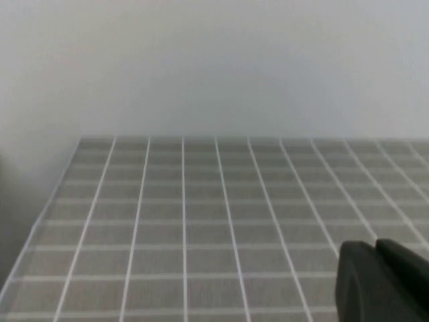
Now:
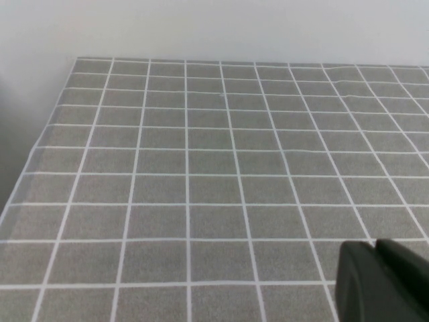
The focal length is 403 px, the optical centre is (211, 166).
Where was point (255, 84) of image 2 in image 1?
[249, 156]
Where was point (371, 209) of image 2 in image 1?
hidden
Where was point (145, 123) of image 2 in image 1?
[144, 197]
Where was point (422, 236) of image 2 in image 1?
hidden
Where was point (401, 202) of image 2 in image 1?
hidden
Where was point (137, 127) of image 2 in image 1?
[136, 201]
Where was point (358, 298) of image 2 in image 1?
on the gripper
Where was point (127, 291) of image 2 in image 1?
out of view
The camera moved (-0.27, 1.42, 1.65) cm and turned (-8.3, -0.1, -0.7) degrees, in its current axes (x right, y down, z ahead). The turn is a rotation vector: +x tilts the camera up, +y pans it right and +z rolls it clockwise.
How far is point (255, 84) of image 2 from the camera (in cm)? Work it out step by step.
In image 1: (249, 156)
Lens distortion: small
With the camera's turn undone = (249, 156) rotated by (8.3, 0.1, 0.7) degrees = (251, 97)
Shift in y = 97 − 84 = 13 px
Pixels from centre = 97 − 166 = -69 px
Depth = (focal length × move down − pixels from centre × move ahead) ÷ shift = (403 × 1.42 − (-69) × 1.65) ÷ 13 = (572.26 − (-113.85)) ÷ 13 = 686.11 ÷ 13 = 52.8 cm
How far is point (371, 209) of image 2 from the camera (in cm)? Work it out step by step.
In image 1: hidden, so can't triangulate
Estimated depth ≈ 37.2 cm
